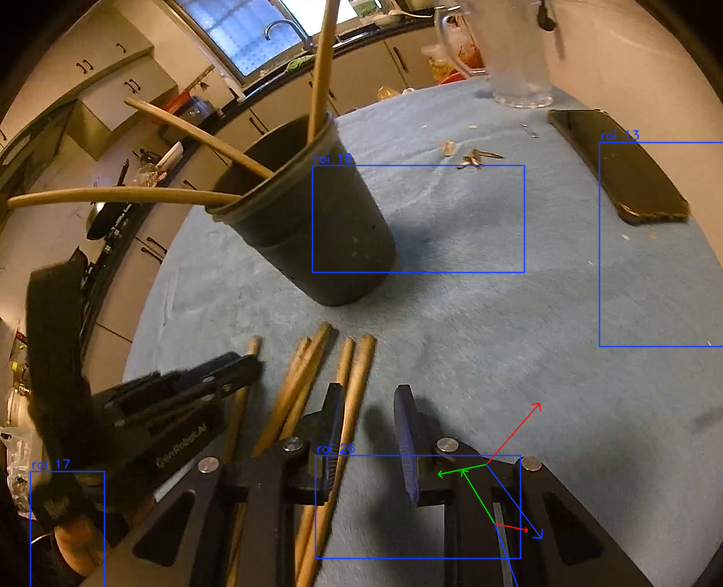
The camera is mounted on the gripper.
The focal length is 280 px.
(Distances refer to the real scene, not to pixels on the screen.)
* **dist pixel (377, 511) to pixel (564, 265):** 166 mm
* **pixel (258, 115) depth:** 1048 mm
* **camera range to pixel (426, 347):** 144 mm
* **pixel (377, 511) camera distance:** 114 mm
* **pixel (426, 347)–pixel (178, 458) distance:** 134 mm
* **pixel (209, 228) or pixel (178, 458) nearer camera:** Pixel (178, 458)
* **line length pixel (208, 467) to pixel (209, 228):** 397 mm
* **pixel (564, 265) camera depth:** 127 mm
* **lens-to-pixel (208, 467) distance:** 62 mm
